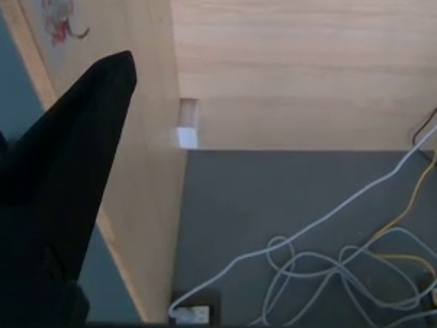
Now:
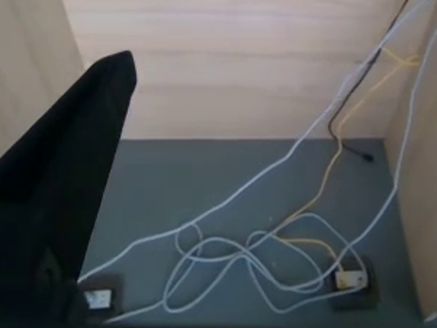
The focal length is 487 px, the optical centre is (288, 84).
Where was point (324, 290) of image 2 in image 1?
[422, 308]
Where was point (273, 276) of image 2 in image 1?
[370, 292]
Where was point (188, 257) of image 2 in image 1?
[282, 272]
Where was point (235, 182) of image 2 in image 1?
[320, 195]
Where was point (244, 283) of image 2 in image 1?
[342, 300]
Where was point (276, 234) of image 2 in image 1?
[368, 249]
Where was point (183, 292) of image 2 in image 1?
[282, 308]
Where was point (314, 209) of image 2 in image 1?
[402, 224]
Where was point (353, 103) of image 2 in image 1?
out of view
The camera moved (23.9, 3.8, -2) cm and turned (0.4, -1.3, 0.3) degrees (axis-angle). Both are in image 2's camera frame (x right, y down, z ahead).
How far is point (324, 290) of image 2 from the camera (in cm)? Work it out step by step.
Same point in image 1: (422, 308)
Lens distortion: small
Corrected for the turn = (422, 308) rotated by (-0.4, 1.3, -0.3) degrees = (436, 313)
Parallax in x = 436 - 324 = 112 px
Pixels from centre = 436 - 288 = 148 px
Depth = (focal length · move right - pixels from centre · move ahead) / parallax = (487 · 23.9 - 148 · (-2)) / 112 = (11639.3 - (-296)) / 112 = 11935.3 / 112 = 106.6 cm
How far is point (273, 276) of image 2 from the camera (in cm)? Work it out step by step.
Same point in image 1: (370, 292)
Lens distortion: small
Corrected for the turn = (370, 292) rotated by (-0.4, 1.3, -0.3) degrees = (383, 296)
Parallax in x = 383 - 273 = 110 px
Pixels from centre = 383 - 288 = 95 px
Depth = (focal length · move right - pixels from centre · move ahead) / parallax = (487 · 23.9 - 95 · (-2)) / 110 = (11639.3 - (-190)) / 110 = 11829.3 / 110 = 107.5 cm
